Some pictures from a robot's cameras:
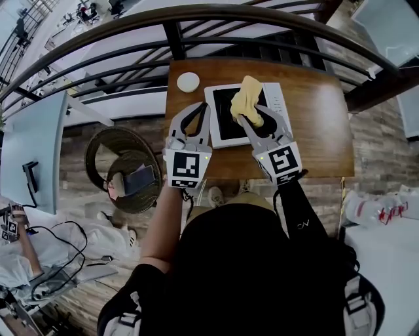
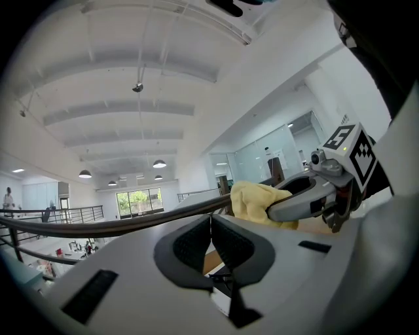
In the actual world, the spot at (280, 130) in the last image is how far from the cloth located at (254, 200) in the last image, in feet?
12 feet
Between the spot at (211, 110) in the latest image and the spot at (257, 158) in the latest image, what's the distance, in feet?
8 feet
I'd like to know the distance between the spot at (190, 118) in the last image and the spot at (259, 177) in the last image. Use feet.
12 feet
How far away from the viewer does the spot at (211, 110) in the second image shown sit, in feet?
8 feet
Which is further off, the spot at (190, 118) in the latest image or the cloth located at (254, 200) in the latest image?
The spot at (190, 118) in the latest image
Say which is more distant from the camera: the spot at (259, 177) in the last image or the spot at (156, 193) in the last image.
The spot at (156, 193) in the last image
